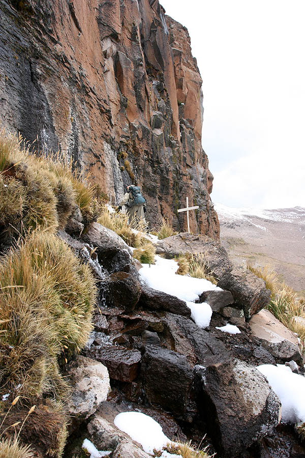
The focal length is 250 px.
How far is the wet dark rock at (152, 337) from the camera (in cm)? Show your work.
Endpoints: (141, 338), (160, 338)
Actual size ≈ 23.4 cm
Apparent size = 160 - 141 = 19 px
Distance from the camera = focal length * actual size / apparent size = 250 * 23.4 / 19 = 307.9 cm
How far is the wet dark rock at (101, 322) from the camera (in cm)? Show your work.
Endpoints: (100, 314), (100, 332)
Actual size ≈ 22.6 cm
Apparent size = 332 - 314 = 18 px
Distance from the camera = focal length * actual size / apparent size = 250 * 22.6 / 18 = 313.9 cm
